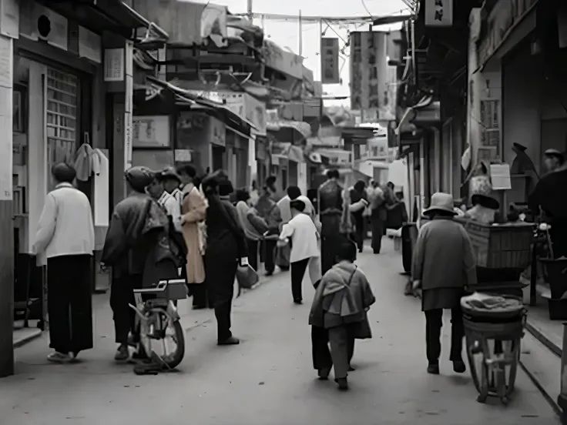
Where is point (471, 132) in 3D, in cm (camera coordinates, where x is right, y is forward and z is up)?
(346, 1568, 147)

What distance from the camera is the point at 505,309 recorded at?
704 cm

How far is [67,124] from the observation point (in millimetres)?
14062

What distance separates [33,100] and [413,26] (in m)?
9.31

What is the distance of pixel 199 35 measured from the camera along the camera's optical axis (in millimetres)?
24422

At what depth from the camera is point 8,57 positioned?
8.23 meters

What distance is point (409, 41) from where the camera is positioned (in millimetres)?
21188

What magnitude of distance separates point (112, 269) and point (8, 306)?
3.57ft

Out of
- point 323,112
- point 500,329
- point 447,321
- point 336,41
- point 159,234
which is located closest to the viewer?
point 500,329

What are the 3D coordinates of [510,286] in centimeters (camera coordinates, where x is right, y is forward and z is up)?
(237, 888, -78)

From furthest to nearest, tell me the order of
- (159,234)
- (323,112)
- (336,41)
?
(323,112) → (336,41) → (159,234)

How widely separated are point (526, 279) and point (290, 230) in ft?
12.8

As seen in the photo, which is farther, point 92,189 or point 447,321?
point 92,189

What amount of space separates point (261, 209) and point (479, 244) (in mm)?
8690

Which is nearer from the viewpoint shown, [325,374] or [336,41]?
[325,374]

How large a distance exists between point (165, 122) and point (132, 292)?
13179mm

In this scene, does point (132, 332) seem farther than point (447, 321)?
No

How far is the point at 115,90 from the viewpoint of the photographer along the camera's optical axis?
1519 centimetres

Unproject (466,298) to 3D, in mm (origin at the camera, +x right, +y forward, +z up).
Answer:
(1577, 7336, -741)

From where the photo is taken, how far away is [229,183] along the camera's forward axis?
404 inches

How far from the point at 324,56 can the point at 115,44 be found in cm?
1828

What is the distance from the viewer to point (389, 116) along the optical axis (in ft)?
122
